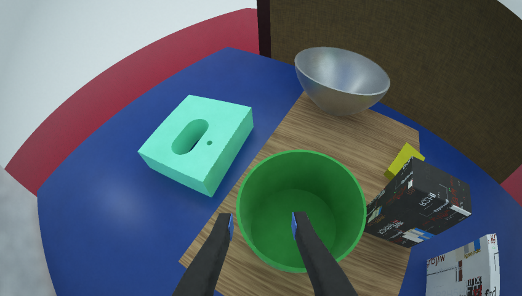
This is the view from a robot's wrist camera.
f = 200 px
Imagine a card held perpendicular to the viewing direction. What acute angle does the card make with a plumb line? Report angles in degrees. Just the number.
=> 51
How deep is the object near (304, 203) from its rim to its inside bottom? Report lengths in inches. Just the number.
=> 3.0
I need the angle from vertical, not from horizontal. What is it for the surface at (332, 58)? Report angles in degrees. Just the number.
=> 20
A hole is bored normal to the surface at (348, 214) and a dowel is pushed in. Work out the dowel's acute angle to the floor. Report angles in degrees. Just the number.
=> 3
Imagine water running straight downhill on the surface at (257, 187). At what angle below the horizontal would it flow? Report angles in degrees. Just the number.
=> 87
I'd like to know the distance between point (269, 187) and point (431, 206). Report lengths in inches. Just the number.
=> 7.1
